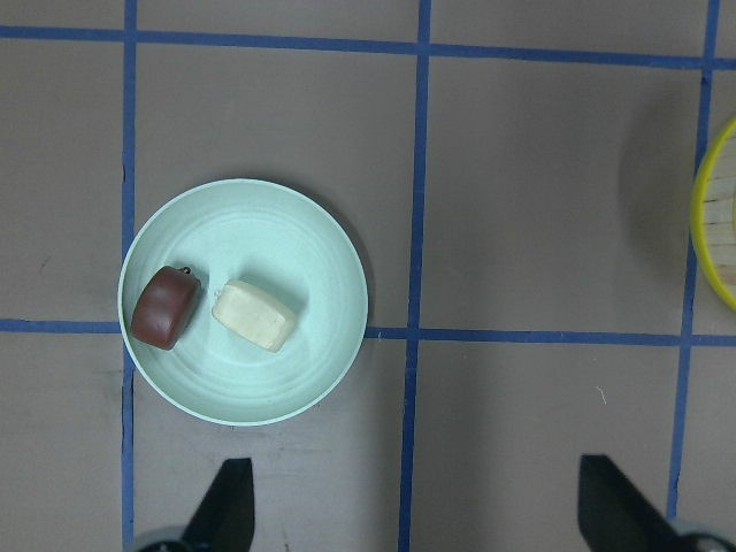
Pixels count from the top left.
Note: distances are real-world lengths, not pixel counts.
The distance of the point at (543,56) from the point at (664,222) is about 7.0 in.
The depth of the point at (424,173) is 17.9 in.
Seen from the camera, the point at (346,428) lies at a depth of 18.3 in.
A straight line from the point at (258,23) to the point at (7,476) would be 17.5 in long.
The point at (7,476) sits 18.1 in from the camera.
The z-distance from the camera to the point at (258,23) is 17.3 in.
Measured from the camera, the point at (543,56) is 17.7 in away.
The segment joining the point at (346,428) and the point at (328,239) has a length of 6.5 in.
